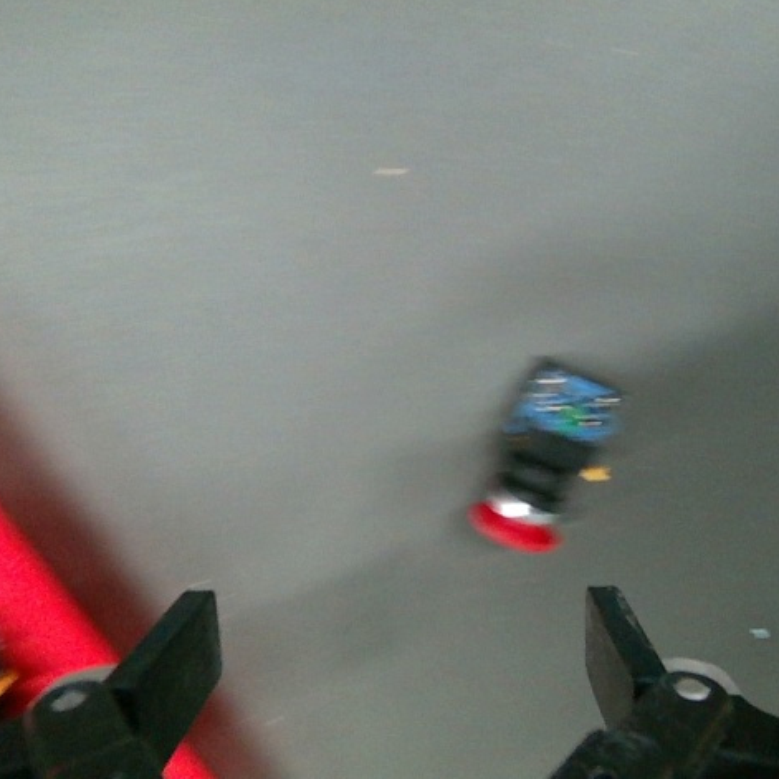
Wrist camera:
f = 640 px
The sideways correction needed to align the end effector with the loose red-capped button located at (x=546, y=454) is 52 millimetres right.
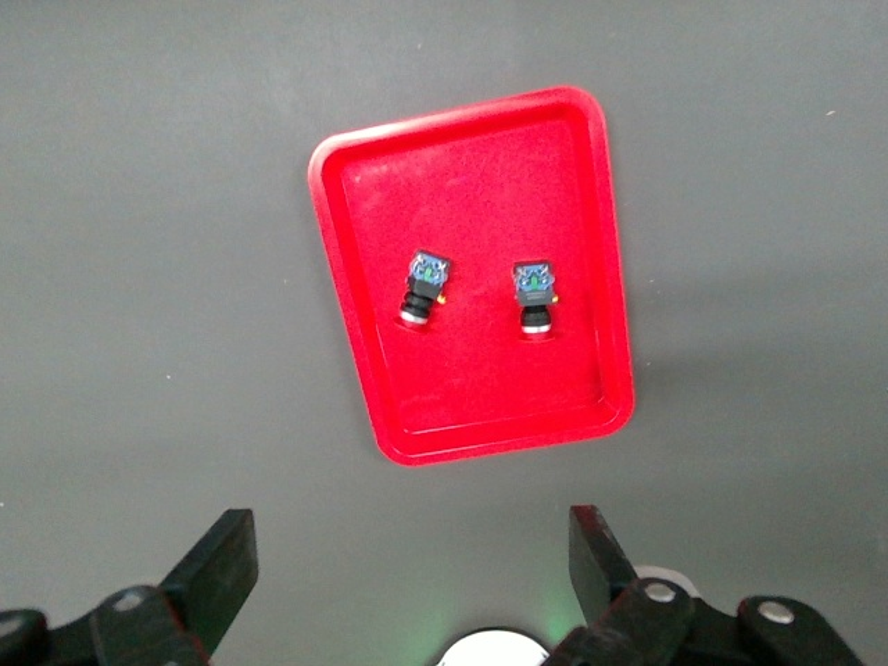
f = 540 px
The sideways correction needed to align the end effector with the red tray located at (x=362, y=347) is 75 millimetres left.
